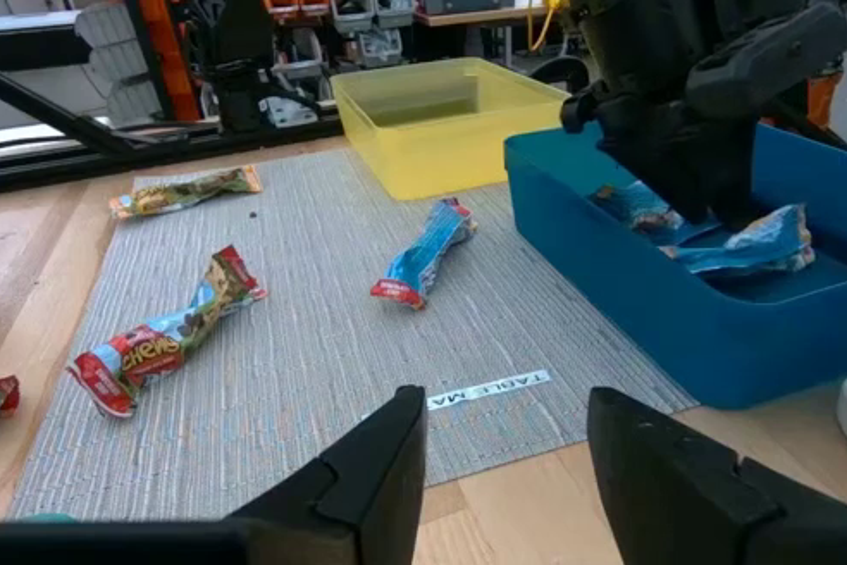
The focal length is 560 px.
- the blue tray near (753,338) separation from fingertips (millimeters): 171
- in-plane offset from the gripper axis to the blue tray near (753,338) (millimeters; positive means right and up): (115, -37)
